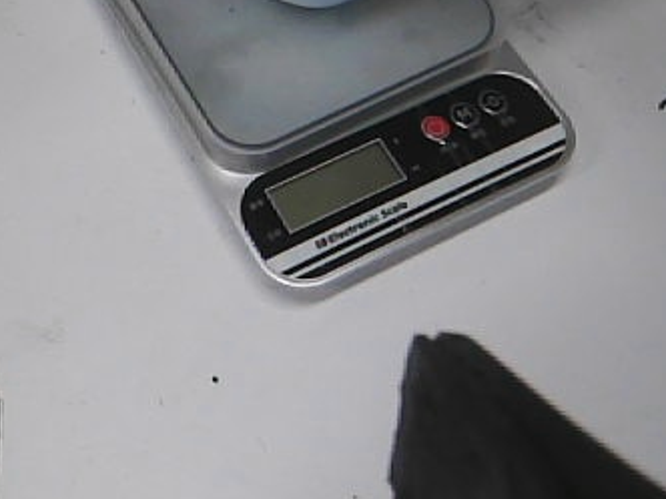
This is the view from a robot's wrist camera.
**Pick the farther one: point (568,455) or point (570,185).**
point (570,185)

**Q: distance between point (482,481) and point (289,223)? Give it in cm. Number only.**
28.6

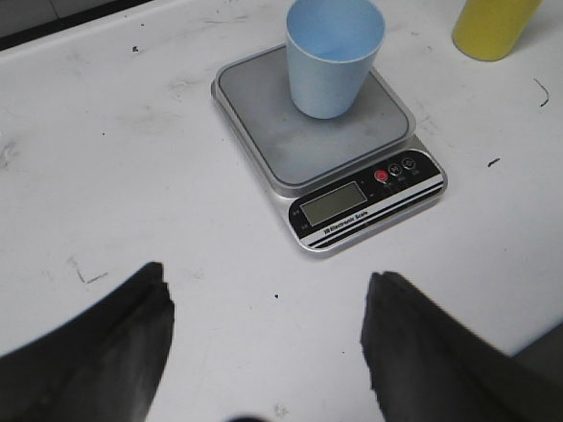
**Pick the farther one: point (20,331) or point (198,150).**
point (198,150)

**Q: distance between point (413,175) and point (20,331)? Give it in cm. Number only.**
33.7

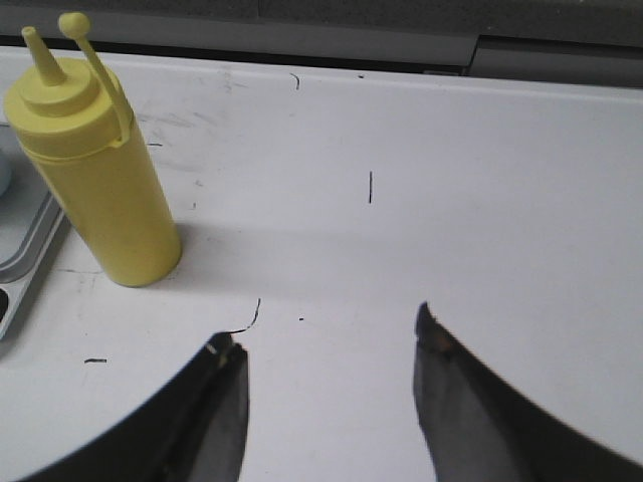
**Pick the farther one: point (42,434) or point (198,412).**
point (42,434)

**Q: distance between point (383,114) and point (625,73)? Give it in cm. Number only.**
26.6

